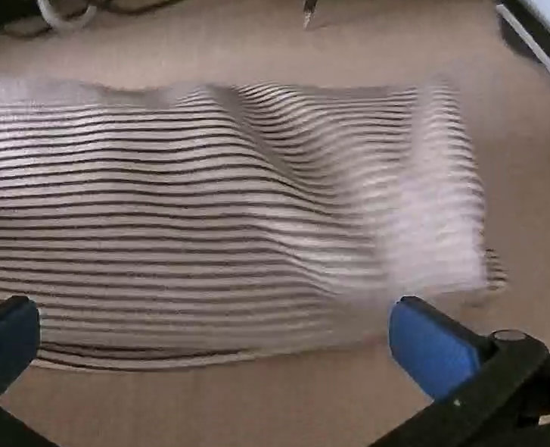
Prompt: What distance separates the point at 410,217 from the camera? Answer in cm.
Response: 17.4 cm

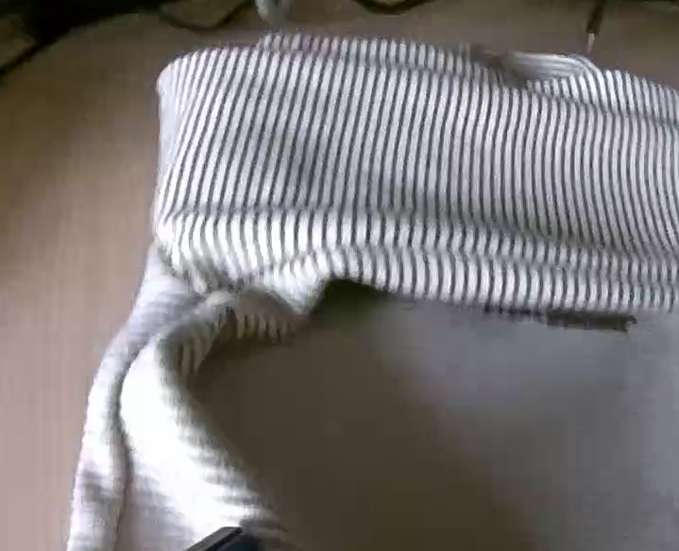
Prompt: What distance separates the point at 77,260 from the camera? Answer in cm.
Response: 23.5 cm

